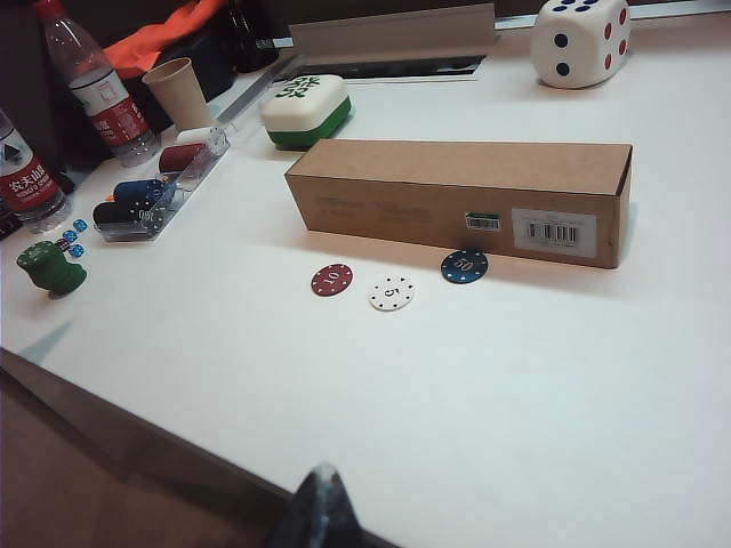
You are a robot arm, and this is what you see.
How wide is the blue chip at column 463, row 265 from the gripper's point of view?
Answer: I'd estimate 3.8cm.
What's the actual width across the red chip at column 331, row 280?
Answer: Maybe 3.9cm.
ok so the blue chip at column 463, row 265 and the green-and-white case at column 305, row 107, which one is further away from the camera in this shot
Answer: The green-and-white case is more distant.
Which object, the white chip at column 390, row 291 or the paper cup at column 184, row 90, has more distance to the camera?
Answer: It would be the paper cup.
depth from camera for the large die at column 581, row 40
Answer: Estimated at 54.3cm.
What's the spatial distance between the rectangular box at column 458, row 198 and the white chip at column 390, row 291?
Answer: That's roughly 9.4cm.
